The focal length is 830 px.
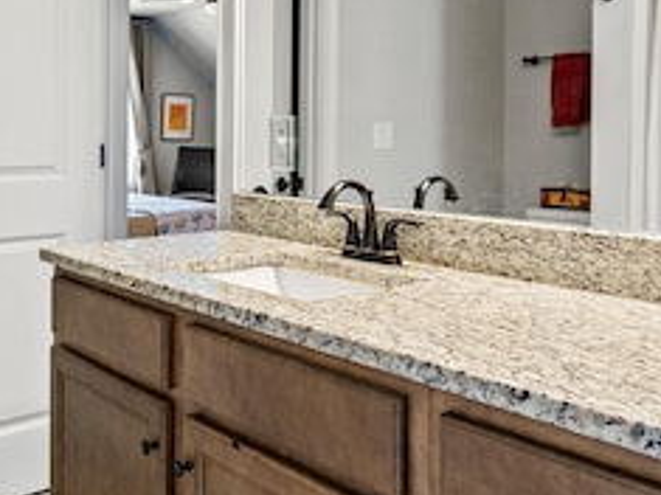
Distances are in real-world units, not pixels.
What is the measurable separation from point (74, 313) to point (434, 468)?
0.92 m

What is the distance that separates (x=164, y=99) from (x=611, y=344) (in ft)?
5.92

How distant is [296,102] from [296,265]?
1.71 ft

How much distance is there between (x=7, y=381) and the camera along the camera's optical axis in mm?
2551

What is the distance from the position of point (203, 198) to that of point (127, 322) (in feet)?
3.18

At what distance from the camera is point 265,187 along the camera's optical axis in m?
2.19

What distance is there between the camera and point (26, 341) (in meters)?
2.58

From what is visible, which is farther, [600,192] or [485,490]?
[600,192]

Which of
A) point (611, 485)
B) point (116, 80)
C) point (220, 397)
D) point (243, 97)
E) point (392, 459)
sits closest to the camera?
point (611, 485)

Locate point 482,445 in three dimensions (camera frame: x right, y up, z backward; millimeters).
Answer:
(160, -212, -992)

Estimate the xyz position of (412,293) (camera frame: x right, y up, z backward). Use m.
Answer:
(0.13, -0.07, -1.45)

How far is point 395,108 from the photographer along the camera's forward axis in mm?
1892

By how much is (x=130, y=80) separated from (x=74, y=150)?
1.01 ft

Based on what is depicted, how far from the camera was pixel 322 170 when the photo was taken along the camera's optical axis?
207cm

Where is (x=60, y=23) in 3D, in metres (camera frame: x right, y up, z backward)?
(-0.87, 0.72, -2.54)

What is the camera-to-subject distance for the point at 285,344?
3.99 feet

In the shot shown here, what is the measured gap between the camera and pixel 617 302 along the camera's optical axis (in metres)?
1.42

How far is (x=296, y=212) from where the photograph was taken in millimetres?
2049

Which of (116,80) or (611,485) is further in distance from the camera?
(116,80)

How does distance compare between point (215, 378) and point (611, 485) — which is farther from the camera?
point (215, 378)

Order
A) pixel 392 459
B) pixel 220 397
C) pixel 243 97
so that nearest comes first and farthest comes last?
pixel 392 459 → pixel 220 397 → pixel 243 97

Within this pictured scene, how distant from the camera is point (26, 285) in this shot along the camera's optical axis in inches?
101

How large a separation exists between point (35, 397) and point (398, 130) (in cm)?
151
